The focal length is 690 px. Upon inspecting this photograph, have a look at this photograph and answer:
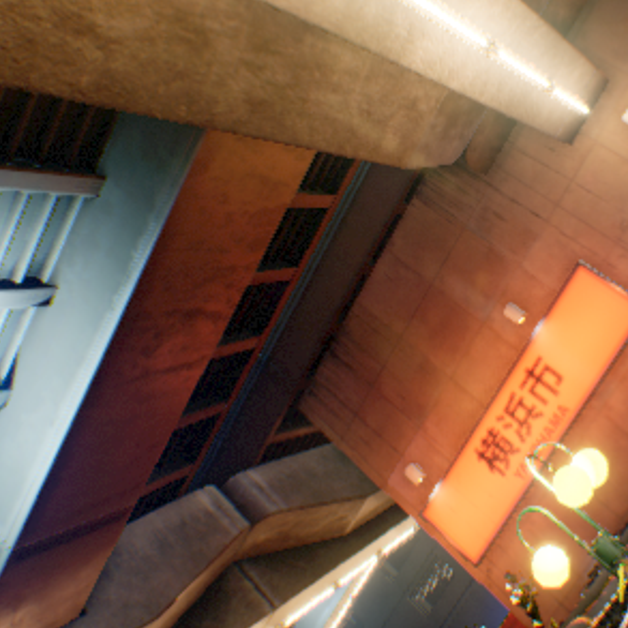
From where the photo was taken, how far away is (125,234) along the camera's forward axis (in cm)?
948

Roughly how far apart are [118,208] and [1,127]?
1.60 meters

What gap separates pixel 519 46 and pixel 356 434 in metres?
10.3

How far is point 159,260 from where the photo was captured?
9.41 m

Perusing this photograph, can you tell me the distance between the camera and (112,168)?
9562 millimetres

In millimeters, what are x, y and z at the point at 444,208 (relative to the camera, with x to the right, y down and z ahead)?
(2974, -2382, 14961)

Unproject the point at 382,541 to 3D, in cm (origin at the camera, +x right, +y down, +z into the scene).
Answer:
(228, 670, 2163)

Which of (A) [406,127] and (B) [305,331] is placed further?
(B) [305,331]

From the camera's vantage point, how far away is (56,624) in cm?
1367

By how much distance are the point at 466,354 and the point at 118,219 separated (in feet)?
27.0

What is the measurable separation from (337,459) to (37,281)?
12124 mm

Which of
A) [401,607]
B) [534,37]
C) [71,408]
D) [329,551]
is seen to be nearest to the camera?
[534,37]

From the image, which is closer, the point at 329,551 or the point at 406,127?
the point at 406,127

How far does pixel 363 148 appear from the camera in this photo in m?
9.34

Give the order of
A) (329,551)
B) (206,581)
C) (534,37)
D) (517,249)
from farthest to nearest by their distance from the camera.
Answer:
(329,551)
(206,581)
(517,249)
(534,37)

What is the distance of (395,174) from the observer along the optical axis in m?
15.8

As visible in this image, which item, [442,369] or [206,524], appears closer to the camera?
[442,369]

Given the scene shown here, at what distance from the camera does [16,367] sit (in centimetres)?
1104

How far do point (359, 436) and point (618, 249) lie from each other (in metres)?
7.59

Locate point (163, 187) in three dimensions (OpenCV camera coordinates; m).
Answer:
(-1.78, -1.63, 9.00)

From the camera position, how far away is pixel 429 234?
50.0ft

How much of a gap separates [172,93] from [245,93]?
875 millimetres

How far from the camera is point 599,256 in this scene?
12.9m
